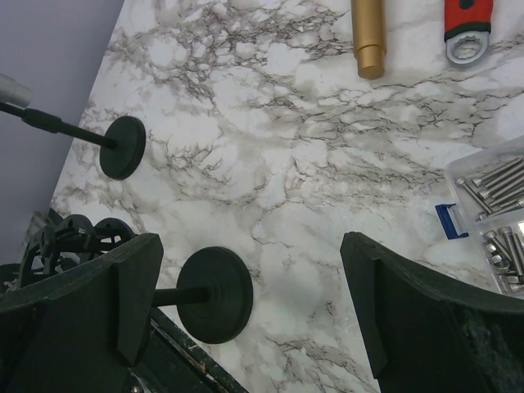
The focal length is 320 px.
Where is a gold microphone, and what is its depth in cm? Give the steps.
Pixel: (368, 15)
Opposite edges: (354, 40), (385, 38)
Span in the image = √((385 - 354)² + (40 - 38)²) = 31 px
Physical span ≈ 2.9 cm
Depth = focal length · physical span / span in the image = 320 · 2.9 / 31 = 29.9 cm
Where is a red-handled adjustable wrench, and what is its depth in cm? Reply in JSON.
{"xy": [467, 16], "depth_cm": 26.8}
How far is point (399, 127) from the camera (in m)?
0.299
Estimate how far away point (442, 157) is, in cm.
27.4
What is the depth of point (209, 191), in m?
0.418
